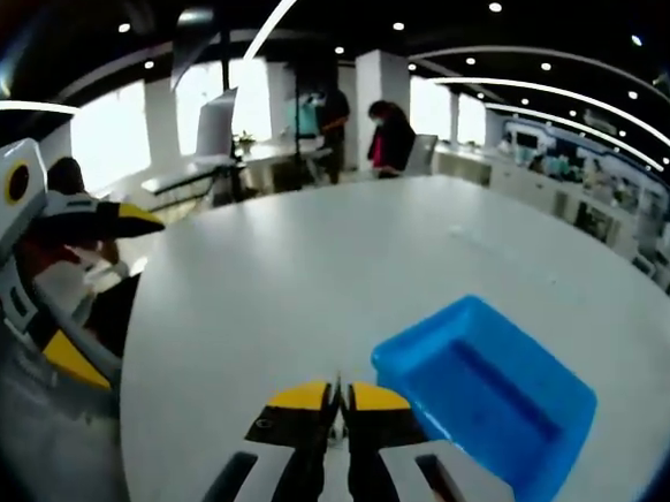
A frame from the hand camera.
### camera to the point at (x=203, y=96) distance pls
284.8 centimeters

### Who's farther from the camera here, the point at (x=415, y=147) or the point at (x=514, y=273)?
the point at (x=415, y=147)

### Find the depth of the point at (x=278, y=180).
234.9 centimeters

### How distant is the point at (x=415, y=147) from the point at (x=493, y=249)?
151.9 centimeters

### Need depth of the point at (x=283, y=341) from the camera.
23.2 centimeters

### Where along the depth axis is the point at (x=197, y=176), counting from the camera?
58.0 centimeters

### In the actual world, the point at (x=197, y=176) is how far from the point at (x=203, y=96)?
360.1 centimeters

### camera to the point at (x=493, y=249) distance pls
39.9 centimeters

